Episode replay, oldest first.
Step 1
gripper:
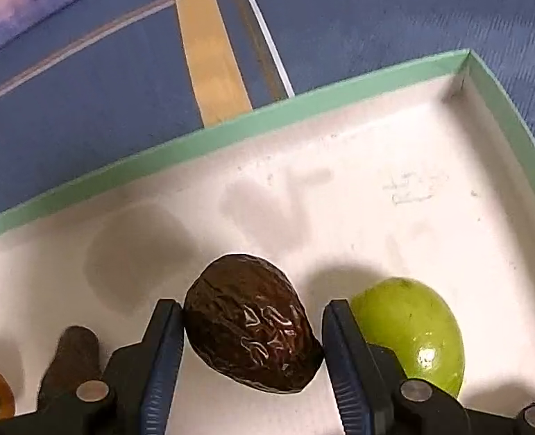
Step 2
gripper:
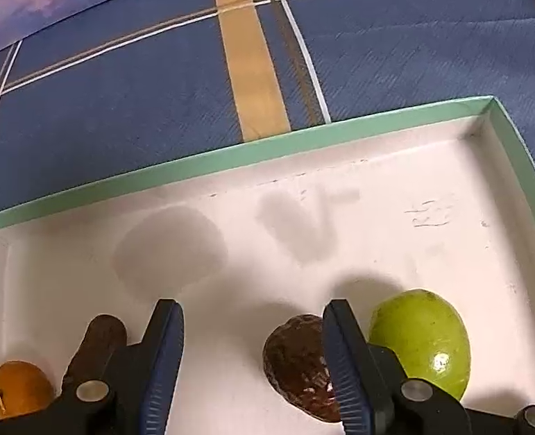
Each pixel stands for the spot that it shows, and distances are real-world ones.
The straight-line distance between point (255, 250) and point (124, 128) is 11cm.
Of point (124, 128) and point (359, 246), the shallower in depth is point (359, 246).
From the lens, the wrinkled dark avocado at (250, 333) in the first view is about 11cm away.
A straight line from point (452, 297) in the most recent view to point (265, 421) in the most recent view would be 10cm long.
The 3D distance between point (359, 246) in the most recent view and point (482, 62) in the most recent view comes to 14cm.
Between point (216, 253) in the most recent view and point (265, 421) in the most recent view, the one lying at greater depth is point (216, 253) in the most recent view.
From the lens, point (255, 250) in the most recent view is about 20cm away.
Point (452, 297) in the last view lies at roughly 17cm from the camera.
